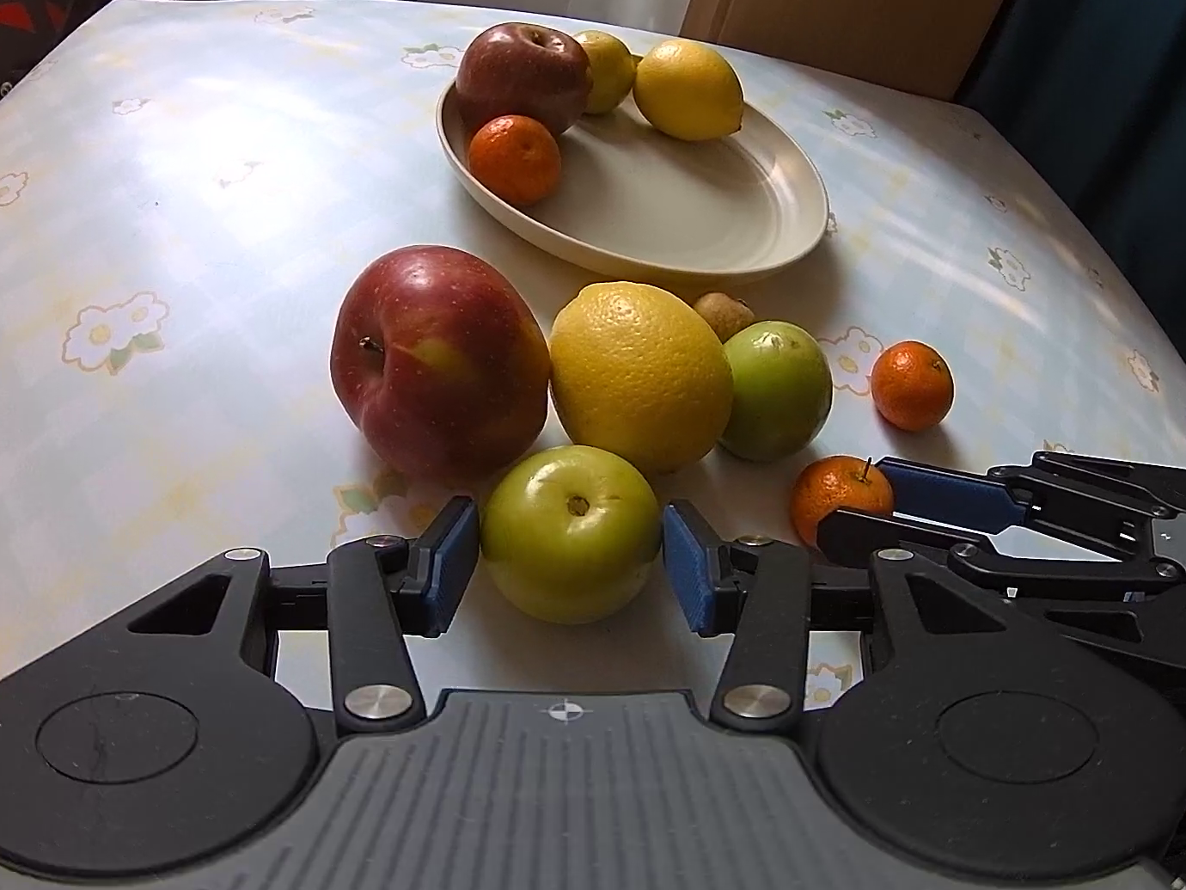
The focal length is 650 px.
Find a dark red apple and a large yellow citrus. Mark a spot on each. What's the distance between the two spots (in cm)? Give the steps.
Dark red apple: at (438, 354), depth ≈ 15.5 cm
Large yellow citrus: at (638, 370), depth ≈ 17.5 cm
Difference in the image plane ≈ 5.1 cm
Depth difference = 17.5 - 15.5 = 2.0 cm
Straight-line distance = √(difference in the image plane² + depth difference²) = √(5.1² + 2.0²) = 5.5 cm
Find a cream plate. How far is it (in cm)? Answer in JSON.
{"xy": [644, 203], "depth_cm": 29.8}
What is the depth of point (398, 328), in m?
0.158
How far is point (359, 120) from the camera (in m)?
0.305
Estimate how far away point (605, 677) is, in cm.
16.4
